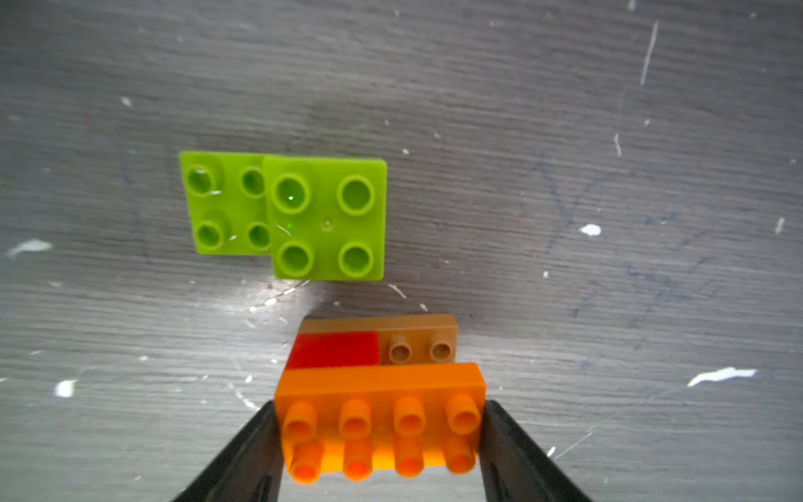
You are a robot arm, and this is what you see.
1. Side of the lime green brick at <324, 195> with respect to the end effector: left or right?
Left
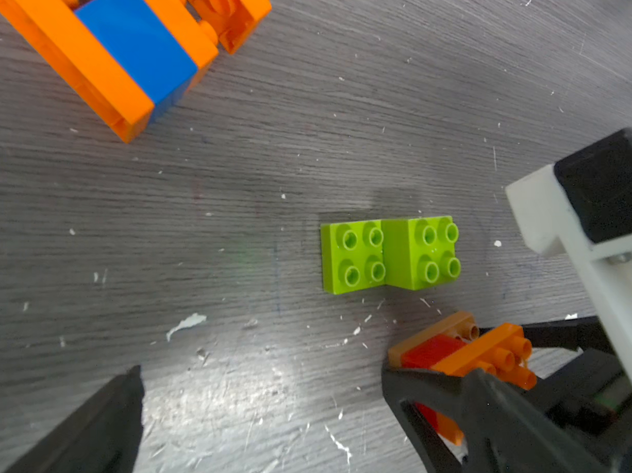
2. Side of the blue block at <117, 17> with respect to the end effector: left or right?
Left
